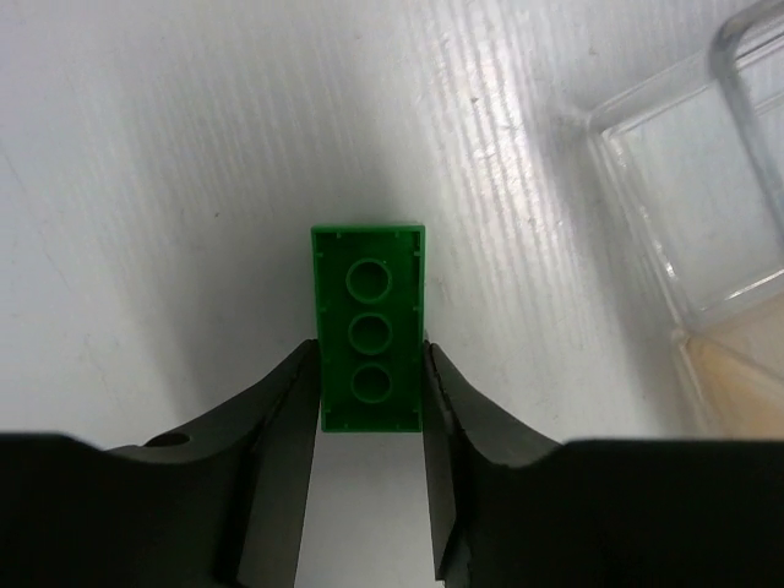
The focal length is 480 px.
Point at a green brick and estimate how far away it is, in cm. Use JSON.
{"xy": [369, 268], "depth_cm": 13.6}
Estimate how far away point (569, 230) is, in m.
0.14
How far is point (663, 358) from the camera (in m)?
0.15
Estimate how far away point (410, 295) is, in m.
0.14
